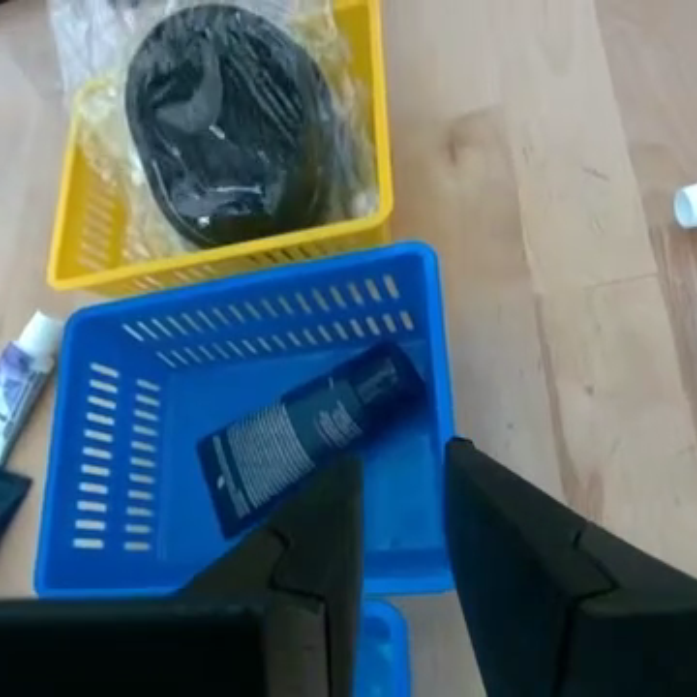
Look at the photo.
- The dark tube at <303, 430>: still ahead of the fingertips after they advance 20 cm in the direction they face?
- no
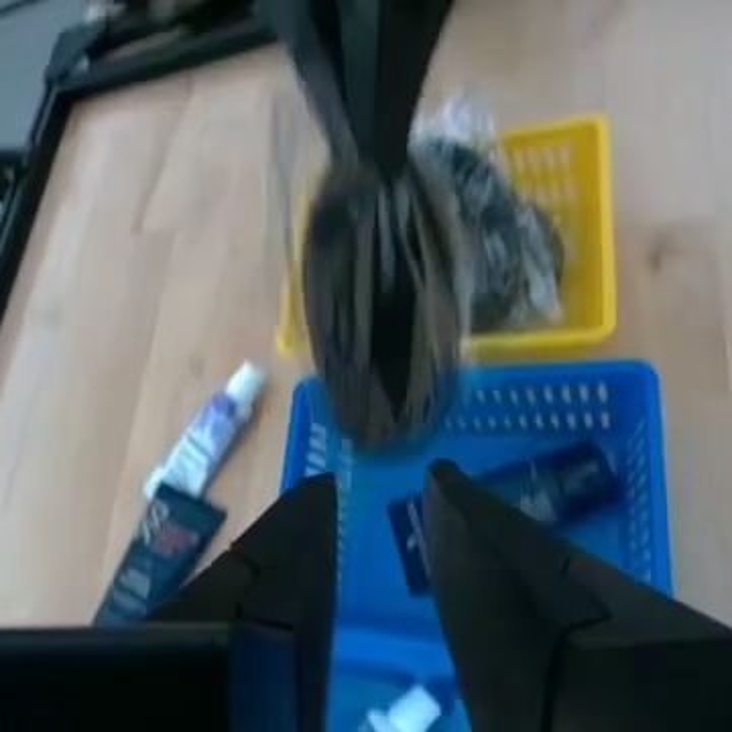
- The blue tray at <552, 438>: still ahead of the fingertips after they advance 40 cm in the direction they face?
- no
